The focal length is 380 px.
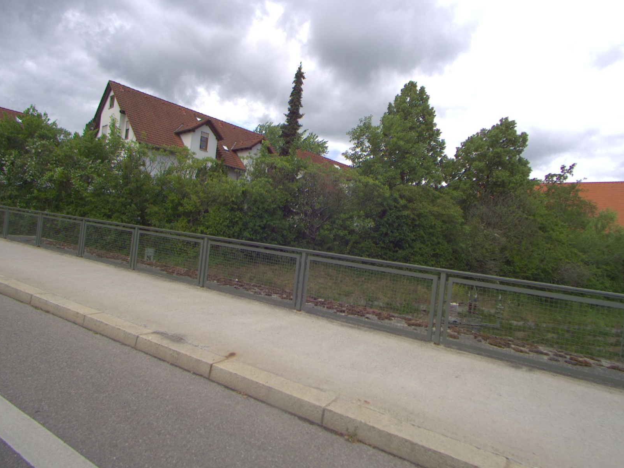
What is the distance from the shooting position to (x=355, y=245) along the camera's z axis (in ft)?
76.2

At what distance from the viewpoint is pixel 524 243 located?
25.6m

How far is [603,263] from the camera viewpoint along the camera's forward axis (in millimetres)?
30180

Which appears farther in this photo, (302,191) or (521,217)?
(521,217)

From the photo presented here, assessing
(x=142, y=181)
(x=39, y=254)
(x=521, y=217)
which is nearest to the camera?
(x=39, y=254)

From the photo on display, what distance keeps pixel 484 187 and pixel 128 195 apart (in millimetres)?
26890

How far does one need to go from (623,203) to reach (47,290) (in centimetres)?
8047

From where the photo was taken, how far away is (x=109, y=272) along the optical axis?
9.10 metres

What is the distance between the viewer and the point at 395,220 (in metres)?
23.4

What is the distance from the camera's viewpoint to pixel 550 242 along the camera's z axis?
98.5ft

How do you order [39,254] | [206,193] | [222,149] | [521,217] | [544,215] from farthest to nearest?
[222,149]
[544,215]
[521,217]
[206,193]
[39,254]

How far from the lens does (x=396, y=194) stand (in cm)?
2374

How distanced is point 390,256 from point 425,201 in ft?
13.8

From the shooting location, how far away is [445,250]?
2468 centimetres

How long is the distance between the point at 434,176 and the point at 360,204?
270 inches

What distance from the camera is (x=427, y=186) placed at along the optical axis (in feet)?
85.0

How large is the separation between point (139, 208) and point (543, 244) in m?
26.4

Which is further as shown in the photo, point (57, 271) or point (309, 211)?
point (309, 211)

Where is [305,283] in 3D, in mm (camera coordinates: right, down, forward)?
(-115, 870, 7024)

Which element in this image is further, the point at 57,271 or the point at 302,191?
the point at 302,191

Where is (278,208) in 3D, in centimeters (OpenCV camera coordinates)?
(-202, -150, 2339)

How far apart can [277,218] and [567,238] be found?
2224 cm

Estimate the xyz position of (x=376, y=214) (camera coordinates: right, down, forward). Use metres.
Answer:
(3.88, -1.11, 23.29)
